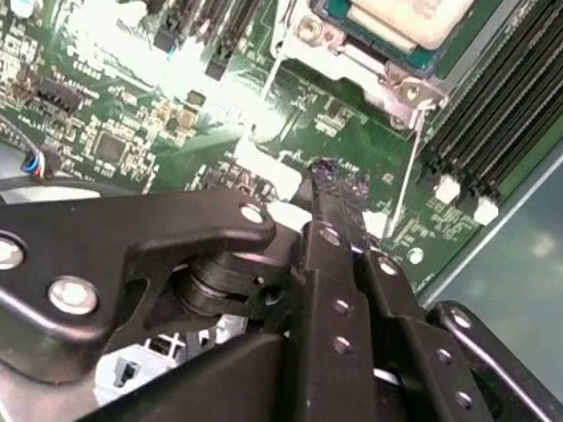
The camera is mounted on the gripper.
The camera is separated from the surface at [557, 393] by 165 mm.
The camera is separated from the surface at [259, 182] by 236 mm.
The camera is separated from the surface at [391, 226] by 244 mm.
The camera is separated from the surface at [31, 220] by 79 mm.
